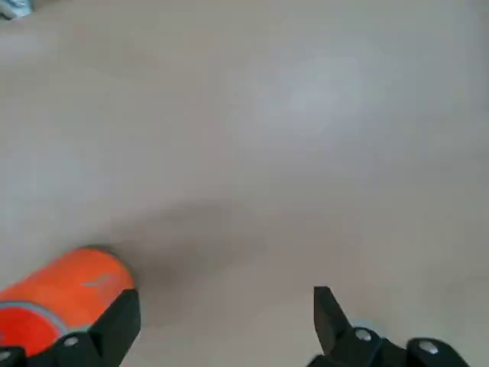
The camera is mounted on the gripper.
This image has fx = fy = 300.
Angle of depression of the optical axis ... 83 deg
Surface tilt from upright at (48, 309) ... 0 deg
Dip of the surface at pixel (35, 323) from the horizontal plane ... 22 deg
